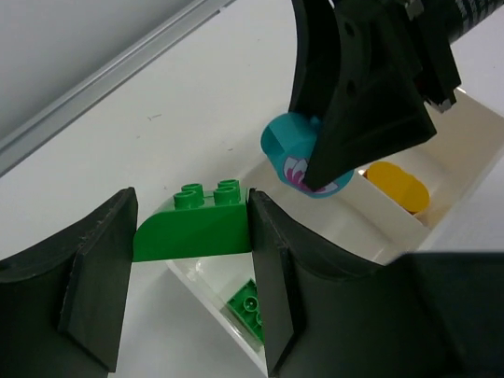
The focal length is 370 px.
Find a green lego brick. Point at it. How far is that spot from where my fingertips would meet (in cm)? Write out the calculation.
Where the fingertips would meet: at (192, 200), depth ≈ 14.9 cm
Green lego brick: at (200, 223), depth ≈ 13.4 cm
Ahead = object depth - fingertip depth = 13.4 - 14.9 = -1.5 cm
Right of the fingertips ≈ 0.4 cm
Down from the fingertips ≈ 0.7 cm
Distance = √(ahead² + right² + down²) = √((-1.5)² + 0.4² + 0.7²) = 1.7 cm
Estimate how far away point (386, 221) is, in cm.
34.5
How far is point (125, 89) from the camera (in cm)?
46.9
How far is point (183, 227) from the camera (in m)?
0.134
